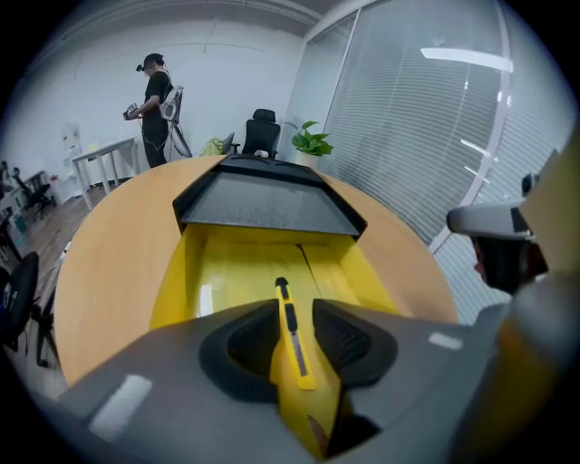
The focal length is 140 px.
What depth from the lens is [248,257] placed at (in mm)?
161

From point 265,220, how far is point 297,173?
0.17 m

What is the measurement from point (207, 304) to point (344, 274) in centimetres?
16.4

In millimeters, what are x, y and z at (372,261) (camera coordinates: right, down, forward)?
(148, 57, 232)

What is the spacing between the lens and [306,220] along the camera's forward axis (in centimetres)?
15.7

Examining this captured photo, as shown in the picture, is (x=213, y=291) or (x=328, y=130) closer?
(x=213, y=291)

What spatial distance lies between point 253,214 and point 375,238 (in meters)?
0.30

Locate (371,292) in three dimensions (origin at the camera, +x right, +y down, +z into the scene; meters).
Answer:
(0.088, 0.069, 0.134)

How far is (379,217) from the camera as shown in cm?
42.7

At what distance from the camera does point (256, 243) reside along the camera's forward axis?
0.588 feet

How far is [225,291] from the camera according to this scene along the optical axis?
4.84 inches

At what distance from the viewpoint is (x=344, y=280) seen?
16.8 cm

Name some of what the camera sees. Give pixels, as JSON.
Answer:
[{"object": "knife", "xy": [290, 331]}, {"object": "person", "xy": [155, 103]}]

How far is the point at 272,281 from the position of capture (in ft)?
0.48

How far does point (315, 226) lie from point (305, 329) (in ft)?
0.35

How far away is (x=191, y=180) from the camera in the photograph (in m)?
0.30

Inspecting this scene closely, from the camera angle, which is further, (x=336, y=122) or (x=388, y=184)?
(x=336, y=122)

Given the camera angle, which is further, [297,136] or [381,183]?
[381,183]
